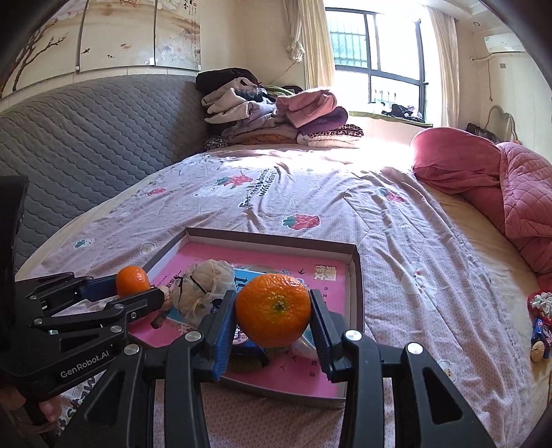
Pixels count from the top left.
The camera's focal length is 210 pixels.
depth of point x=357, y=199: 0.48 m.
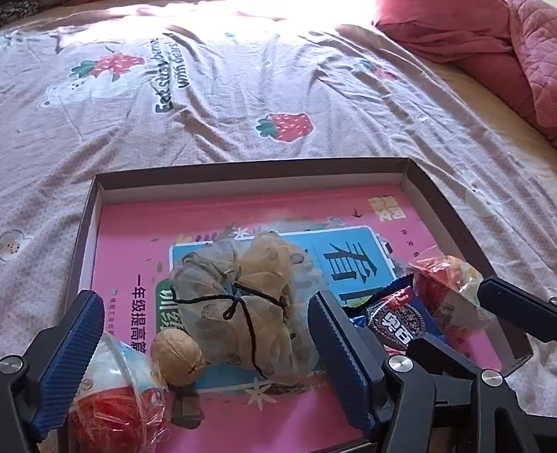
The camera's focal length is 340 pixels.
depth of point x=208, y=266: 0.20 m.
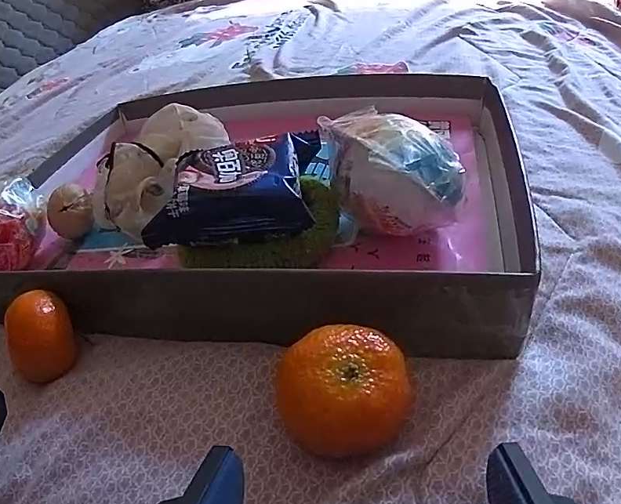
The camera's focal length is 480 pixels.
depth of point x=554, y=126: 0.31 m.
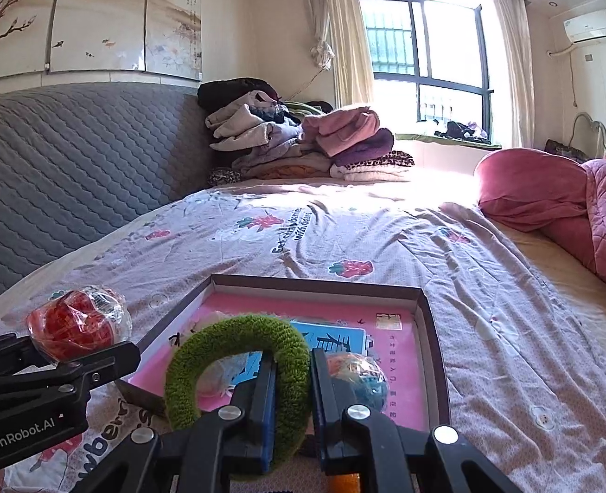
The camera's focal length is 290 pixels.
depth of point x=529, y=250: 0.51 m.
